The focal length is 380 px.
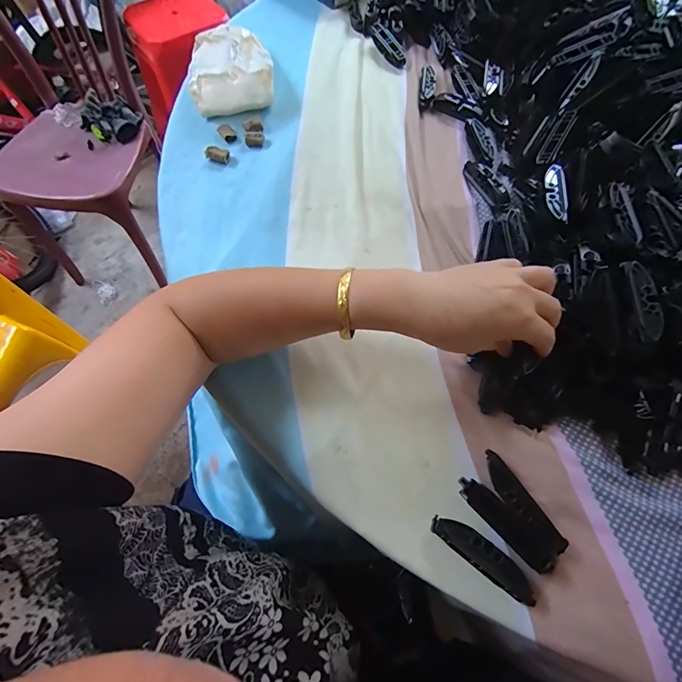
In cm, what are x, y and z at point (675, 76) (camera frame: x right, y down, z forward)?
(36.0, -28.4, 41.1)

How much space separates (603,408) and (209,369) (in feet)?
1.109

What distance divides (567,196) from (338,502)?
1.164 feet

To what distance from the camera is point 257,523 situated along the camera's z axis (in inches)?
15.69

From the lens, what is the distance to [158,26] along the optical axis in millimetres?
1328

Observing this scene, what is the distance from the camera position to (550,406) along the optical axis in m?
0.324

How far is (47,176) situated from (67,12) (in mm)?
548

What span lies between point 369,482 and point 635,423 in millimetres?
222

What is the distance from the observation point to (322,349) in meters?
0.351

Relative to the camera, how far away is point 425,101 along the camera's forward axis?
503 millimetres

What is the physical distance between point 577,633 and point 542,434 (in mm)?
137

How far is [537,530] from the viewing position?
0.277 meters

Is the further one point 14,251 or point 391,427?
point 14,251

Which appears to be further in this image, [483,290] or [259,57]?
[259,57]

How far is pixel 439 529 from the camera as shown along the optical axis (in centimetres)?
28.6

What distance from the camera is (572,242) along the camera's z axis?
0.366 meters

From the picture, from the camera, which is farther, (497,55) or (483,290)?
(497,55)

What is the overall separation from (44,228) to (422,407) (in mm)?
1867

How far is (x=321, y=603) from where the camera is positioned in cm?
36.4

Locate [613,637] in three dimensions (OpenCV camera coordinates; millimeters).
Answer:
(189, 205, 265)

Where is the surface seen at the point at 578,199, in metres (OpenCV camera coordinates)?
(0.232, -0.138, 0.372)

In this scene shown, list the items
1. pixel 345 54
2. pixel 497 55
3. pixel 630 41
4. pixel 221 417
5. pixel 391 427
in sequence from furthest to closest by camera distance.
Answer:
pixel 345 54
pixel 497 55
pixel 630 41
pixel 221 417
pixel 391 427

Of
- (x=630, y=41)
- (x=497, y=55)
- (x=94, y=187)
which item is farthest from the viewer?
(x=94, y=187)
